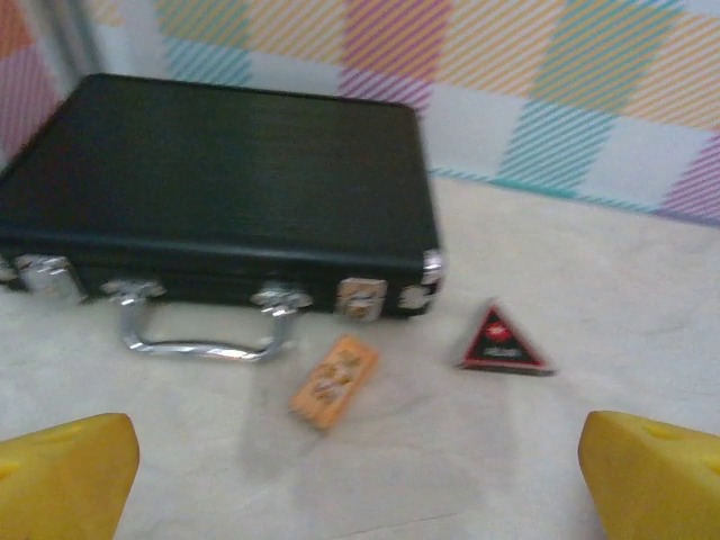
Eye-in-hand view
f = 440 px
How far ahead of your fingertips is the triangle seen at (498, 348), counting only the way the gripper faces? No need to be exact. Answer in a sentence.
For the fingertips to be even with the triangle seen at (498, 348), the arm must advance 7 in.

In which direction and by how much should the end effector translate sideways to align with the triangle seen at (498, 348)? No need to be exact. Answer in a sentence.
With respect to the gripper tips, the lateral displacement of the triangle seen at (498, 348) is 4 in right.

